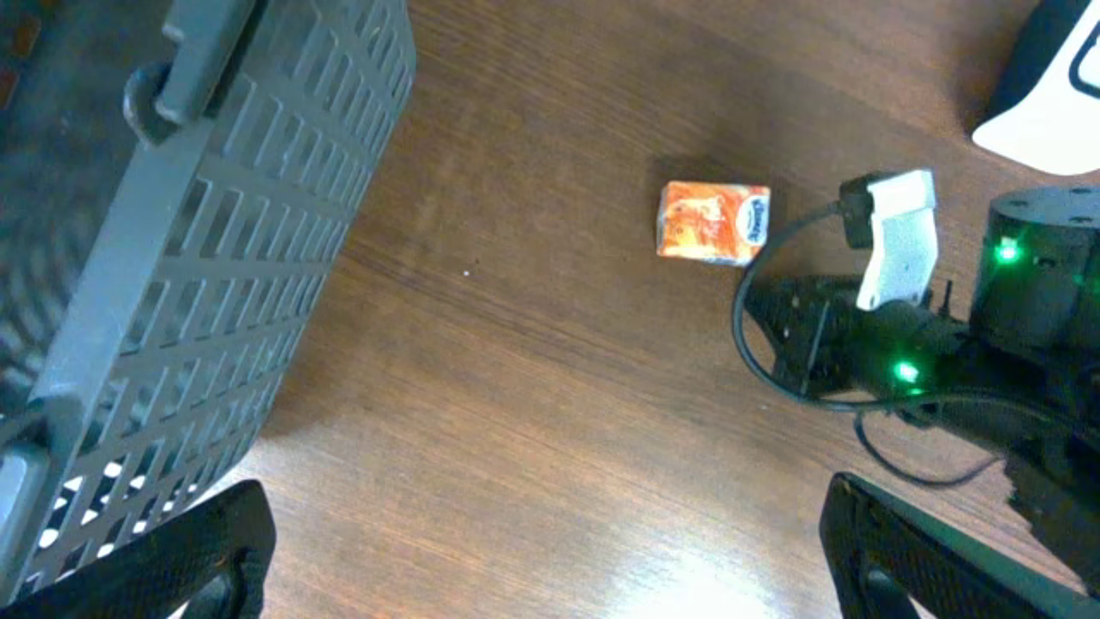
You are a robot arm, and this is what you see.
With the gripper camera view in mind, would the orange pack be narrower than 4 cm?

no

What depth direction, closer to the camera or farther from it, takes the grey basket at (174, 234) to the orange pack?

farther

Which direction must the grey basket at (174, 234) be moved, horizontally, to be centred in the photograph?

right

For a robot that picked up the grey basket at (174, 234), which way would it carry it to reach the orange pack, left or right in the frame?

right

